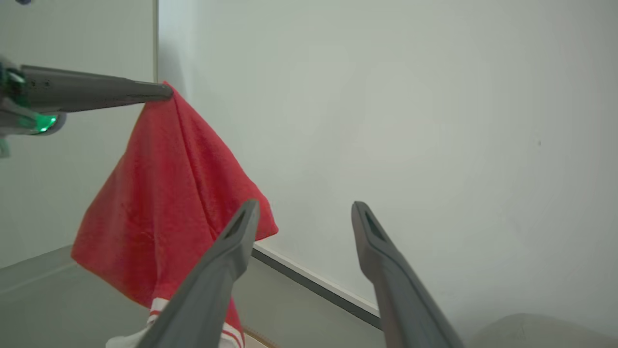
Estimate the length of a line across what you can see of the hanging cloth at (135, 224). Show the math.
Physical span ≈ 14.6 cm
Edge pixels: (81, 265), (231, 153)
Span in pixels = sqrt((231 - 81)^2 + (265 - 153)^2) = 187 px
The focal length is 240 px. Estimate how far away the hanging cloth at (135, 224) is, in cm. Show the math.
Depth = focal length * physical span / span in pixels = 240 * 14.6 / 187 = 18.7 cm
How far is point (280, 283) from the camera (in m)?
0.816
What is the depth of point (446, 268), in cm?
55.4
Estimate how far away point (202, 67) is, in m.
0.820
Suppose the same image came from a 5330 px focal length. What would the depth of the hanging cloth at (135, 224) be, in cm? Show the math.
Depth = focal length * physical span / span in pixels = 5330 * 14.6 / 187 = 416.1 cm
